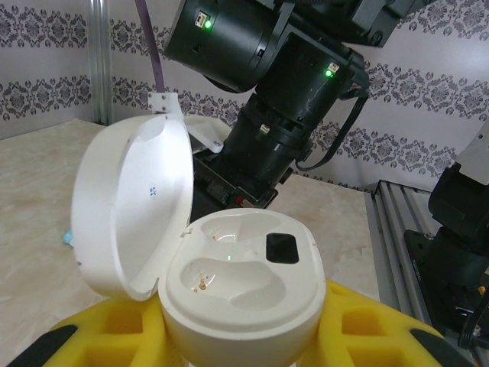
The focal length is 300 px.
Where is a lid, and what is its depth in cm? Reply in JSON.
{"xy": [131, 208], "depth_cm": 7.8}
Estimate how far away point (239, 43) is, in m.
0.177
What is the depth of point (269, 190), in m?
0.240
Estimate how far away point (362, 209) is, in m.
0.544
